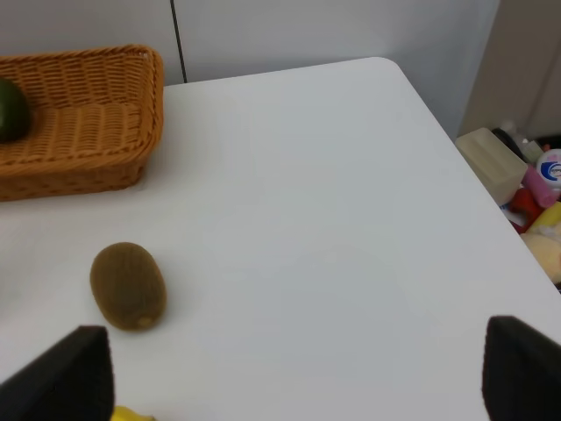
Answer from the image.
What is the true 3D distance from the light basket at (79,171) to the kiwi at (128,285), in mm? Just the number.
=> 140
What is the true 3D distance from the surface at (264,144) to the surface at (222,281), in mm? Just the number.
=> 178
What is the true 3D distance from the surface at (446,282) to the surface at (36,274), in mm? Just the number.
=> 344
